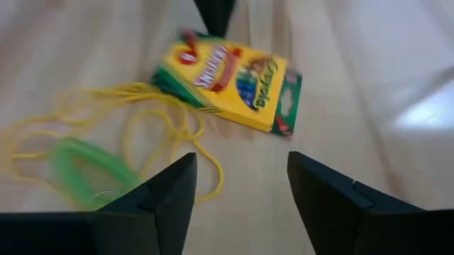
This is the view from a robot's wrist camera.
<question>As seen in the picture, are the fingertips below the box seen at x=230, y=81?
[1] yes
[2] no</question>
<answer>[1] yes</answer>
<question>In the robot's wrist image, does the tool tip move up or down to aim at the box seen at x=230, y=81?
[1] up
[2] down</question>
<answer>[1] up</answer>
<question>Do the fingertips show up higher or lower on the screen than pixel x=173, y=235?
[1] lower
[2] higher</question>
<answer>[2] higher</answer>
